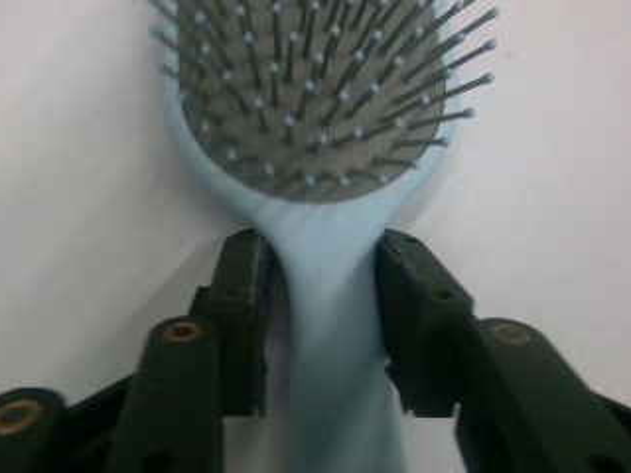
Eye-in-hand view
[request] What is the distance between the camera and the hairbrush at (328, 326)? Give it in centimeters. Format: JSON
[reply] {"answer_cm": 8.7}
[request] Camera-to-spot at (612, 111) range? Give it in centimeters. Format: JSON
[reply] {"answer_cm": 12.8}
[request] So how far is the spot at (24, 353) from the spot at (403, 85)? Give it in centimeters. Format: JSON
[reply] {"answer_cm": 11.2}
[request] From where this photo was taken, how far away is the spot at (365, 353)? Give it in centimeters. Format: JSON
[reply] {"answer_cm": 8.7}
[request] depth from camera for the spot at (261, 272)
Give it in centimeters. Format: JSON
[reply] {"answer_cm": 8.2}
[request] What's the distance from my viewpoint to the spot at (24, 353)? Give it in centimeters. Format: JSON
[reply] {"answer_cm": 10.4}
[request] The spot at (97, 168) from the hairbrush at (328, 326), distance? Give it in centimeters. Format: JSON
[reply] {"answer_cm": 7.6}
